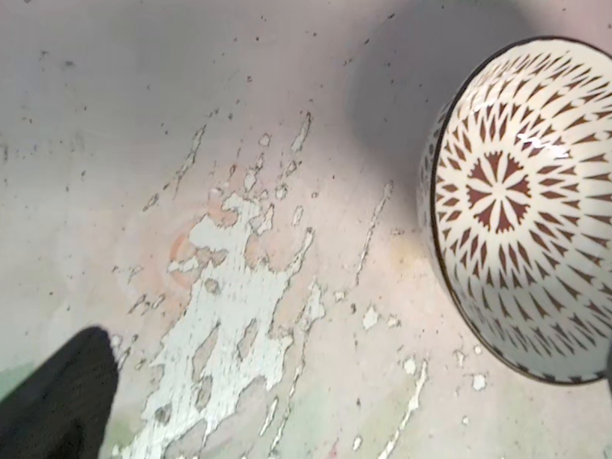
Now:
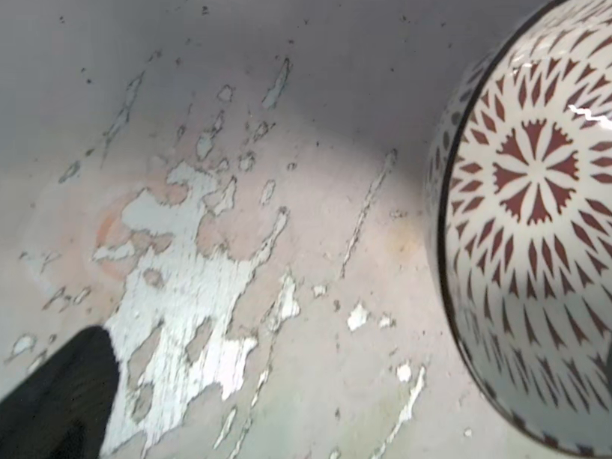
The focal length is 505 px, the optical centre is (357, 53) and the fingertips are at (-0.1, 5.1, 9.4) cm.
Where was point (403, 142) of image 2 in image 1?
[398, 175]
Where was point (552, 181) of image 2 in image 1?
[511, 199]
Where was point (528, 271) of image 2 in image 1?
[500, 268]
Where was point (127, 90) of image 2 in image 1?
[193, 139]
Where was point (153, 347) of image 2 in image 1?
[212, 344]
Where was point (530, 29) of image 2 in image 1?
[479, 76]
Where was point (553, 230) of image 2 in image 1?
[516, 238]
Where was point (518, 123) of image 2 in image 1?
[482, 154]
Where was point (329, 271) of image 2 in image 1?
[347, 279]
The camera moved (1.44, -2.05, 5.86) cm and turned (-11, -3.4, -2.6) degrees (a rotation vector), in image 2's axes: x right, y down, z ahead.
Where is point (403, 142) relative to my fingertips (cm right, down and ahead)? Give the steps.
In image 1: (398, 175)
Lens distortion: small, but non-square pixels can throw off triangulation
Estimated depth ~ 17.4 cm
Right of the camera ~ 1.6 cm
Down from the camera ~ 2.9 cm
From the fingertips = (right, down, depth) - fingertips = (1.6, 2.9, 17.4) - (-0.1, 5.1, 9.4) = (1.7, -2.2, 8.0) cm
Between the fingers? no
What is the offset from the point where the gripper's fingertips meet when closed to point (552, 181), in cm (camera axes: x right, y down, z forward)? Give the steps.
In image 1: (511, 199)
Lens distortion: small
Corrected for the turn = (511, 199) rotated by (11, 3.4, 2.6) degrees = (533, 107)
Parallax in y = 107 - 181 = -74 px
Pixels from centre = 107 - 53 = 54 px
Depth = (focal length * move down - pixels from centre * move ahead) / parallax = (505 * (-2.05) - 54 * 5.86) / (-74) = (-1035.25 - 316.44) / (-74) = -1351.69 / (-74) = 18.3 cm
Right of the camera ~ 7.1 cm
Down from the camera ~ 4.4 cm
From the fingertips = (right, down, depth) - fingertips = (7.1, 4.4, 18.3) - (-0.1, 5.1, 9.4) = (7.2, -0.7, 8.9) cm
Between the fingers? no
